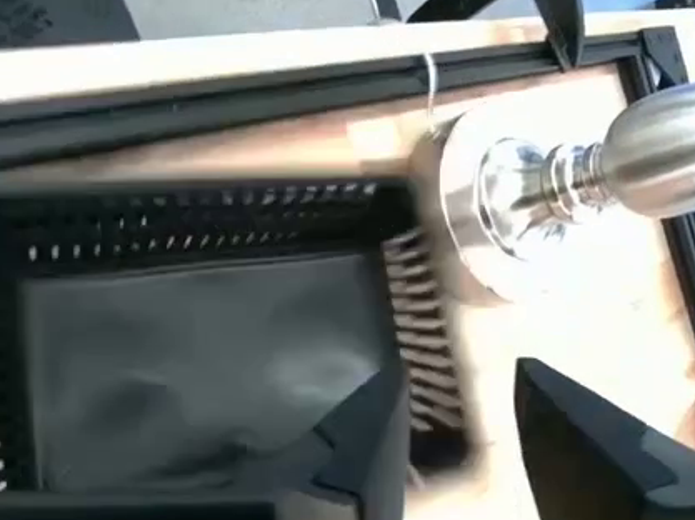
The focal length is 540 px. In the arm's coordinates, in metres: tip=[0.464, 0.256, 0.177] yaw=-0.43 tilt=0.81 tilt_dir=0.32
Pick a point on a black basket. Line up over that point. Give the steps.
Black basket: at (192, 352)
Spot straight below the gripper: (210, 385)
Error right in the picture: about -0.009 m
Error up in the picture: about 0.015 m
Picture right, in the arm's axes = (cos(yaw), sin(yaw)) = (cos(-0.43), sin(-0.43)) = (0.909, -0.417)
Picture up, in the arm's axes = (-sin(yaw), cos(yaw)) = (0.417, 0.909)
Move = error right * picture right + error up * picture up = -0.009 * (0.909, -0.417) + 0.015 * (0.417, 0.909) = (-0.002, 0.017) m
Goal = tip + move = (0.464, 0.256) + (-0.002, 0.017) = (0.462, 0.273) m
Distance to move = sqrt((-0.002)^2 + 0.017^2) = 0.017 m
Lined up before the move (within 0.02 m)? 0.017 < 0.02, so yes
